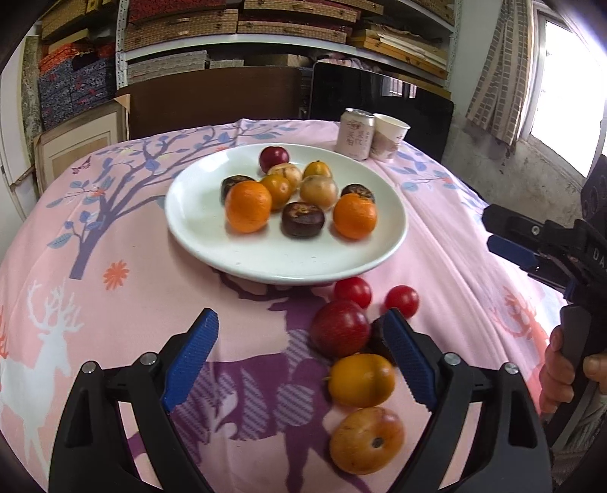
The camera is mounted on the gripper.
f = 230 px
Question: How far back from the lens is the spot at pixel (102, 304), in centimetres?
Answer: The spot at pixel (102, 304) sits about 14.5 centimetres away.

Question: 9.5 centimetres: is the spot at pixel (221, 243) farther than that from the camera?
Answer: Yes.

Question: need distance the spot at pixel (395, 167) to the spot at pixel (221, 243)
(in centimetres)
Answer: Approximately 35.9 centimetres.

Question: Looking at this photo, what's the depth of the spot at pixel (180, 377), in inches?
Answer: 2.7 inches from the camera.

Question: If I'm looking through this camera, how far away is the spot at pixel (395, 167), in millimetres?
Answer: I'd say 402 millimetres.

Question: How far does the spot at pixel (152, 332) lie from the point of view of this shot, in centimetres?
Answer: Depth: 14.1 centimetres.

